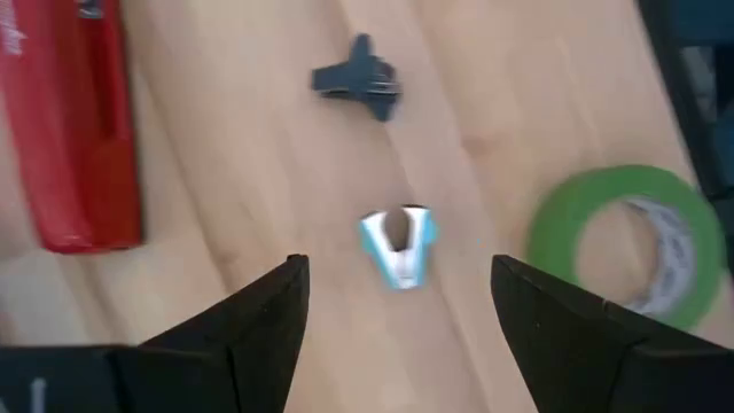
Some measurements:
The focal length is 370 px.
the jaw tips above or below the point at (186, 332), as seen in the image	Above.
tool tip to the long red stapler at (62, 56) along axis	11 centimeters.
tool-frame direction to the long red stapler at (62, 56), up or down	Up.
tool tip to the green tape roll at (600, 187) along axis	13 centimeters.
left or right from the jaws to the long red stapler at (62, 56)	Left.
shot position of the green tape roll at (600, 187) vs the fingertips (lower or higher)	Higher.
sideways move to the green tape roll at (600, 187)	Right 14 centimeters.
